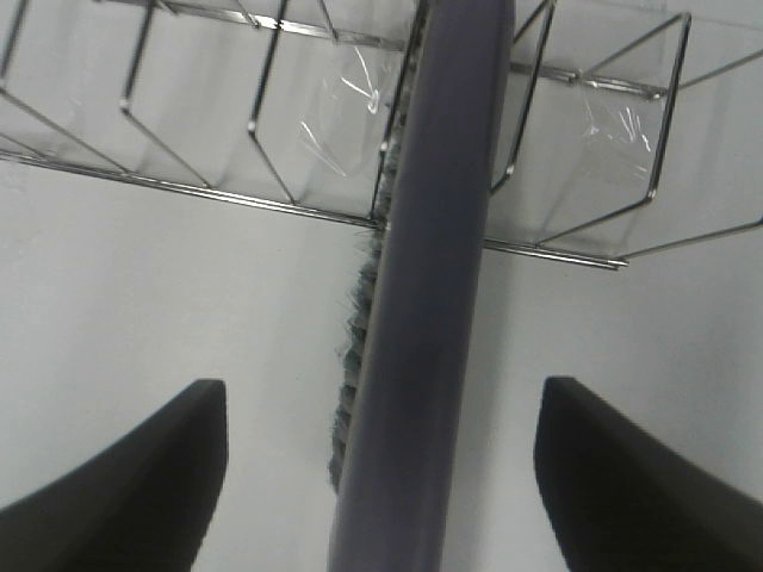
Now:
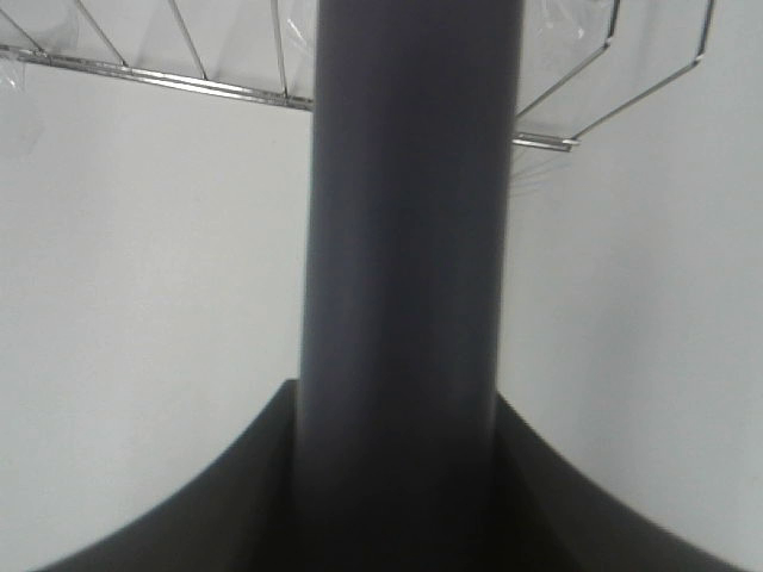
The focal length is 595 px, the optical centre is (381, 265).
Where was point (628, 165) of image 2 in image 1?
[686, 288]
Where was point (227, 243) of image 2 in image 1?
[223, 361]
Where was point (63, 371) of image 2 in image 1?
hidden
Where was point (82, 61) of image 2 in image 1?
[84, 167]
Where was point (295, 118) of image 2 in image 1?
[303, 227]
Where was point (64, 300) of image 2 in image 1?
[50, 417]
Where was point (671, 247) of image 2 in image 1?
[737, 386]
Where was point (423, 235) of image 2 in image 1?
moved
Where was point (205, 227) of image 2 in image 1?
[201, 342]
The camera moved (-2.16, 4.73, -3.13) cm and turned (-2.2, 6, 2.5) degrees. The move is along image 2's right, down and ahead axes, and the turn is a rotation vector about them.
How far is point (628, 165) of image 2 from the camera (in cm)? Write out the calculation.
Same point in image 1: (686, 288)
Lens distortion: small
Without the rotation = (686, 288) rotated by (2.2, -6, -2.5) degrees = (611, 253)
Shift in y = 253 - 165 = 88 px
Pixels from centre = 253 - 265 = -12 px
Depth = (focal length * move down - pixels from centre * move ahead) / shift = (595 * 4.73 - (-12) * (-3.13)) / 88 = (2814.35 - 37.56) / 88 = 2776.79 / 88 = 31.6 cm
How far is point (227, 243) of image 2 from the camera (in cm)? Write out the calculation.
Same point in image 1: (223, 361)
Lens distortion: small
Without the rotation = (223, 361) rotated by (2.2, -6, -2.5) degrees = (159, 349)
Shift in y = 349 - 243 = 106 px
Pixels from centre = 349 - 265 = 84 px
Depth = (focal length * move down - pixels from centre * move ahead) / shift = (595 * 4.73 - 84 * (-3.13)) / 106 = (2814.35 - (-262.92)) / 106 = 3077.27 / 106 = 29.0 cm
